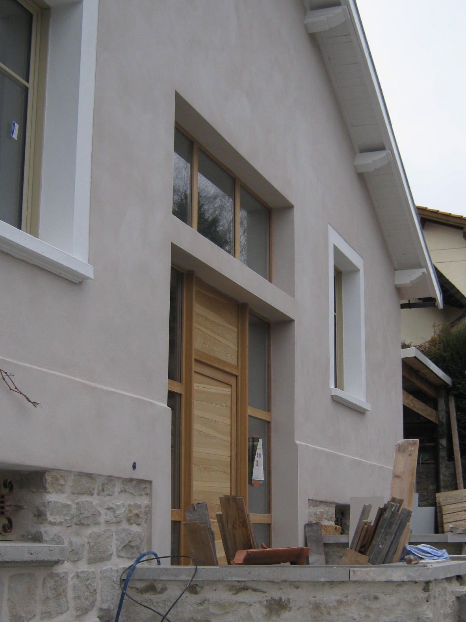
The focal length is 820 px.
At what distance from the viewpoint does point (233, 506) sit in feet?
17.9

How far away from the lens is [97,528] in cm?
460

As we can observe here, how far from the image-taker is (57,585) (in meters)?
4.24

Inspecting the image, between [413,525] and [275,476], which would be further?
[413,525]

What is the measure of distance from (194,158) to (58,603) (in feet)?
12.4

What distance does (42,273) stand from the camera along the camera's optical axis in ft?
14.5

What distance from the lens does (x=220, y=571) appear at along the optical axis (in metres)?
4.59

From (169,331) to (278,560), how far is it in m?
1.95

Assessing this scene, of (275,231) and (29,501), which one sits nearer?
(29,501)

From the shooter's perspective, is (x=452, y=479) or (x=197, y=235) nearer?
(x=197, y=235)

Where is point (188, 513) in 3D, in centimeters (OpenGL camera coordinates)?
(-28, -129, -520)

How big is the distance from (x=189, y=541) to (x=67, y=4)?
131 inches

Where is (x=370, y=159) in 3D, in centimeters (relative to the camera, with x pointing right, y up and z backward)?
(164, 180, -984)

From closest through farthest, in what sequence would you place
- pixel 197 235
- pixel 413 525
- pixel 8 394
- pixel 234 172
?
pixel 8 394
pixel 197 235
pixel 234 172
pixel 413 525

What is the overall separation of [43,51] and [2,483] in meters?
2.52

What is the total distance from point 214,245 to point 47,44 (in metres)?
2.05

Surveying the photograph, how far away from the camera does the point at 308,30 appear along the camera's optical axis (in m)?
8.87

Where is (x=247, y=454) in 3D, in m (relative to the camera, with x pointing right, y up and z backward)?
(0.12, -1.24, -7.06)

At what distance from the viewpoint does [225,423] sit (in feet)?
22.4

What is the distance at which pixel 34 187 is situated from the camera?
4797 mm

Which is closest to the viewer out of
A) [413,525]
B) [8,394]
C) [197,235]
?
[8,394]

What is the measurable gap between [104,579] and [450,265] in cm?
1654

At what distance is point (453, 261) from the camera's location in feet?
65.0
